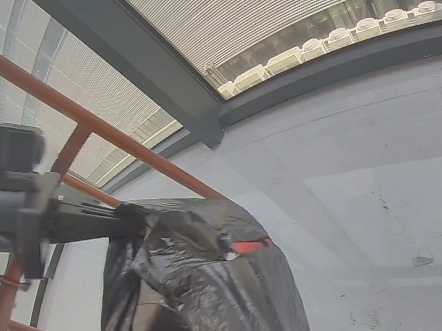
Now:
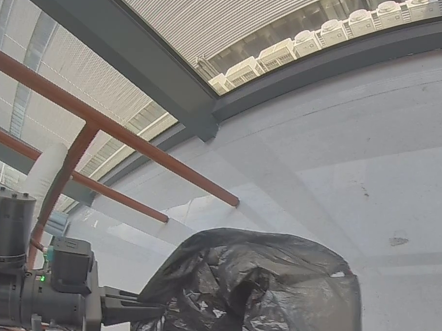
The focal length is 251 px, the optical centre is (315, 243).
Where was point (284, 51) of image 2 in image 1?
[292, 58]
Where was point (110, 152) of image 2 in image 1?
[115, 160]
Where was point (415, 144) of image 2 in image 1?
[438, 152]
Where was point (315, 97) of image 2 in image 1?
[326, 102]
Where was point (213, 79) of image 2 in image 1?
[221, 87]
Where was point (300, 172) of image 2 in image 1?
[311, 181]
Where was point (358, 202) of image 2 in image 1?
[376, 216]
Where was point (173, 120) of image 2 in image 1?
[178, 126]
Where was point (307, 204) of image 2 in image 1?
[319, 217]
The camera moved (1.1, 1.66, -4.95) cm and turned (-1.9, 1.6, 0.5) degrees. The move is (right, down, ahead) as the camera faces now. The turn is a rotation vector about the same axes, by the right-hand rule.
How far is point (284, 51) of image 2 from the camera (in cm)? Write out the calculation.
In image 1: (292, 58)
Lens distortion: too large to triangulate
Estimated depth ≈ 66.9 cm
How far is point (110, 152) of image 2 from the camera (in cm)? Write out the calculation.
In image 1: (115, 160)
Lens distortion: too large to triangulate
Estimated depth ≈ 114.0 cm
